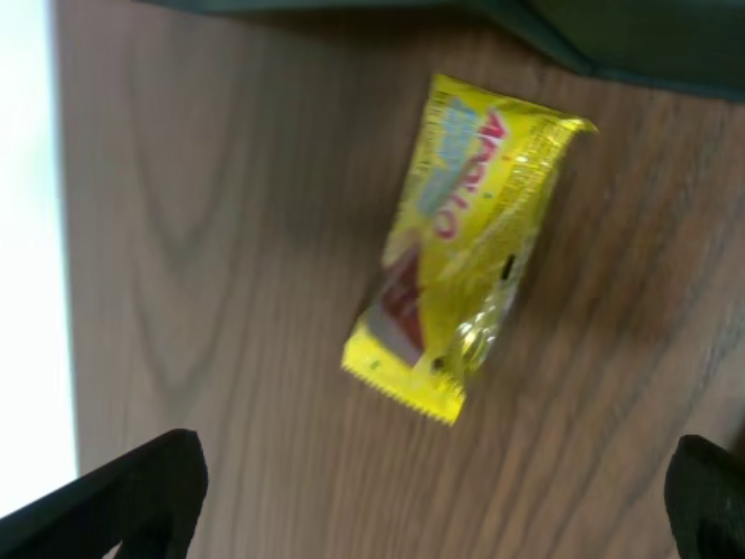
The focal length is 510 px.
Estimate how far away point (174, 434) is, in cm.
8.9
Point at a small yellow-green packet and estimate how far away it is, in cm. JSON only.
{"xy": [495, 138], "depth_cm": 14.4}
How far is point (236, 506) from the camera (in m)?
0.274
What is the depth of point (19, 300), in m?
0.300
